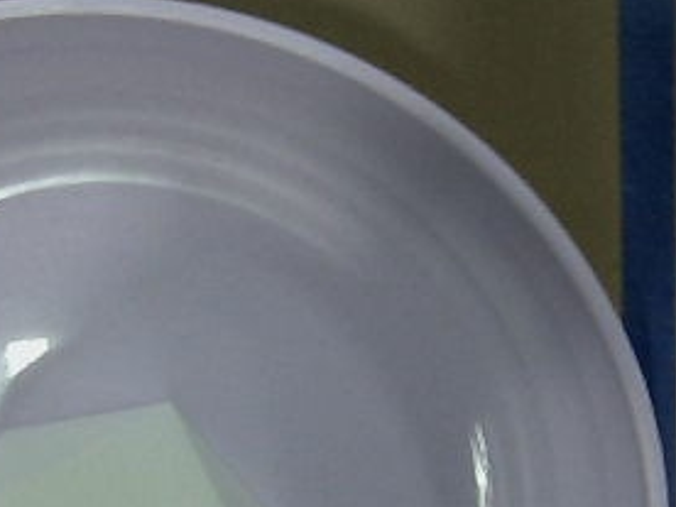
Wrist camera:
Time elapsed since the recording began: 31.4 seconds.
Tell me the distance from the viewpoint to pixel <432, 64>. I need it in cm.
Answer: ~20.9 cm
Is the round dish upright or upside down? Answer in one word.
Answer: Upright
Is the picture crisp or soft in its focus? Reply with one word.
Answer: Soft
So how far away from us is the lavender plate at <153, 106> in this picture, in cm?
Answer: ~19.9 cm
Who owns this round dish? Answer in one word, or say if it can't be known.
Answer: Unknown
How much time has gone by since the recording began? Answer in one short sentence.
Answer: 31.4 seconds have gone by since the recording began.
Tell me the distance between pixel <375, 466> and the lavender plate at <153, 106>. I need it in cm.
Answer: ~7.9 cm
